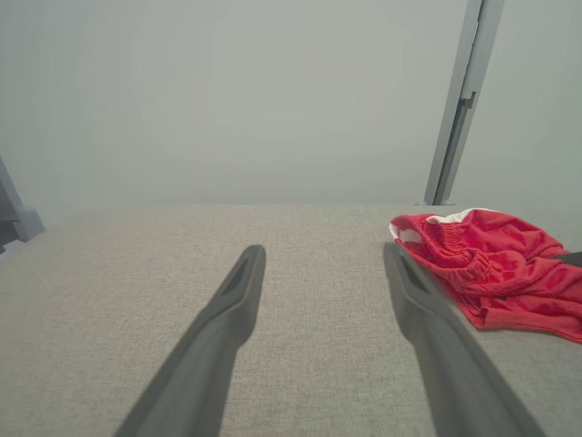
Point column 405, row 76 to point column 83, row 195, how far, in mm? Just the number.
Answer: 784
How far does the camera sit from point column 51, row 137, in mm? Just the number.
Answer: 695
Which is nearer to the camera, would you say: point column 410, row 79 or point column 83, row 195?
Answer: point column 410, row 79
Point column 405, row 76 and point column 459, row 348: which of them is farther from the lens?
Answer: point column 405, row 76
